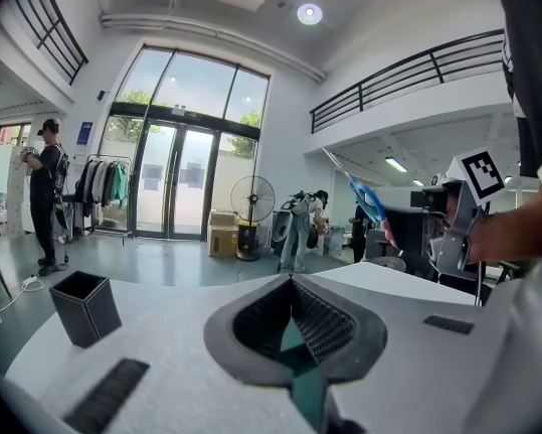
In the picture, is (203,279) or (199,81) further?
(199,81)

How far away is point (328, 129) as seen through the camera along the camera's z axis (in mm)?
3037

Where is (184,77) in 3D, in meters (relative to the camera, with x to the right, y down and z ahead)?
(-2.212, -3.257, 2.529)

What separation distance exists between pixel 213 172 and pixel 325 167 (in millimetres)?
3198

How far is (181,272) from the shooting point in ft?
6.492

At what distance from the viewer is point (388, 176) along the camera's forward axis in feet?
17.331

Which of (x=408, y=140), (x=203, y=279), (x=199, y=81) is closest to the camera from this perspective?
(x=203, y=279)

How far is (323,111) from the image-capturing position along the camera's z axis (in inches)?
133.24

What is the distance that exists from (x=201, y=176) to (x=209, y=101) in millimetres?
1849

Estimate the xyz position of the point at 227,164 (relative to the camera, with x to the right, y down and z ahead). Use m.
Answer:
(-1.030, -1.204, 3.378)

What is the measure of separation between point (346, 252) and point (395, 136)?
10.783ft

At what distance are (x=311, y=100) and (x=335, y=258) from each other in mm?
4594

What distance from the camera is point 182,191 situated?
3.072m

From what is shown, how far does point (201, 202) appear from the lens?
3.272 m

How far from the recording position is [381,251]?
53.96 inches

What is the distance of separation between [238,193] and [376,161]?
438.6 cm

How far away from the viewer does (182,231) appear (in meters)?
3.206

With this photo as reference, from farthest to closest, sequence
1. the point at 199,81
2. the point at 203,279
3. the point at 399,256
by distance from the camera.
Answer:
the point at 199,81
the point at 203,279
the point at 399,256

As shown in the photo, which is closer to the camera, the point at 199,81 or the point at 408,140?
the point at 408,140

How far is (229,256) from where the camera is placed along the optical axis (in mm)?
2788

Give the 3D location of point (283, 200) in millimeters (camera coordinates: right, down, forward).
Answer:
(307, -413, 3868)

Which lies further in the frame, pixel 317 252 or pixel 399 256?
pixel 317 252

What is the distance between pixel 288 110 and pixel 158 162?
136.76 inches
